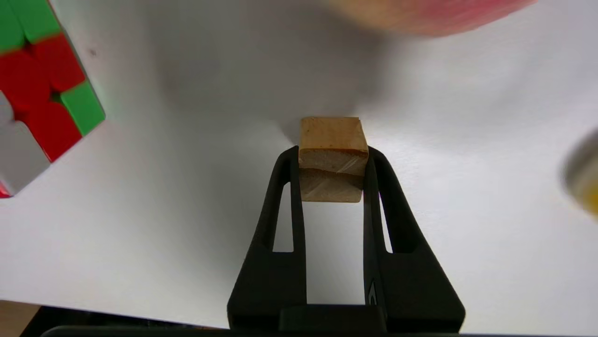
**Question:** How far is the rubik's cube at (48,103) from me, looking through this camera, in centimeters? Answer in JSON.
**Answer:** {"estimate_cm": 11}

